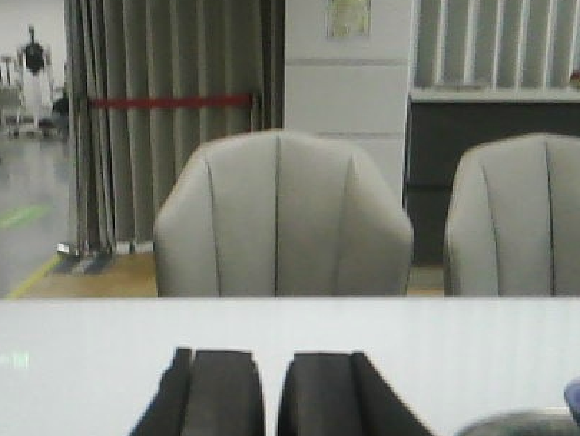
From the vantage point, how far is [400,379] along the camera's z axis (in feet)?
2.202

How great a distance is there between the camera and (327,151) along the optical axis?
1.384 meters

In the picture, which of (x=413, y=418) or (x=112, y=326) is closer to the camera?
(x=413, y=418)

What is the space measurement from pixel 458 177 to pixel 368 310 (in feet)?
1.899

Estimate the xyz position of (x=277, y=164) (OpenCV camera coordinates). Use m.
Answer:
(-0.026, -0.107, 1.397)

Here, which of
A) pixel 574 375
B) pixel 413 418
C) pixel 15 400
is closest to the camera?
pixel 413 418

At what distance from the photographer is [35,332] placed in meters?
0.754

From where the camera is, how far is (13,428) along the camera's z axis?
22.24 inches

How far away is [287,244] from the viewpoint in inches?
54.15

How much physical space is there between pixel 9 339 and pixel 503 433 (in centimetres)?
52.5

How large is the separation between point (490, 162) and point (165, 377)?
133.4 centimetres

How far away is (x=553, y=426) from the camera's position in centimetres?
41.0

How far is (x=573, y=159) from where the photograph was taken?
1386mm

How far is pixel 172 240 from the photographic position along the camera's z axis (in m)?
1.250

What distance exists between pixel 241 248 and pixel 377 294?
0.273m

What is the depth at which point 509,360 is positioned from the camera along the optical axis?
28.45 inches

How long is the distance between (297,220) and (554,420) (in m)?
0.976

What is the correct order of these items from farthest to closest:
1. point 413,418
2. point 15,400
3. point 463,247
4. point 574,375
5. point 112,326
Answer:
point 463,247
point 112,326
point 574,375
point 15,400
point 413,418

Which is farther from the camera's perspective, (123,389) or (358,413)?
(123,389)

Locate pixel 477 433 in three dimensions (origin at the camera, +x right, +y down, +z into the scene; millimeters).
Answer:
(106, 123, 401)

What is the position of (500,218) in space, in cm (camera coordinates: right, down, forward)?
(39.9, 0.2, 134.6)

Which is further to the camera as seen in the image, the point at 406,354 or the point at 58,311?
the point at 58,311

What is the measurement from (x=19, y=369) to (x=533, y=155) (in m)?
1.072
